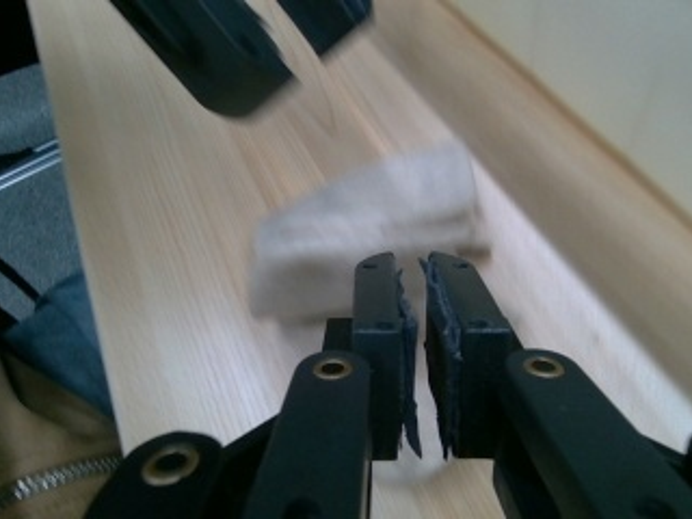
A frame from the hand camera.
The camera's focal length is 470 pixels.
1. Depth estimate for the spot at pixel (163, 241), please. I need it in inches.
Around 8.2 inches.
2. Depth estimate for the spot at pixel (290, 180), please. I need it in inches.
Around 8.2 inches.
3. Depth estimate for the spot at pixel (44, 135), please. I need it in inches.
Around 49.0 inches.
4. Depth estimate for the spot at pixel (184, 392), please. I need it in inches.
Around 6.8 inches.
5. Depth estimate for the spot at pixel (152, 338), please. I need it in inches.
Around 7.3 inches.
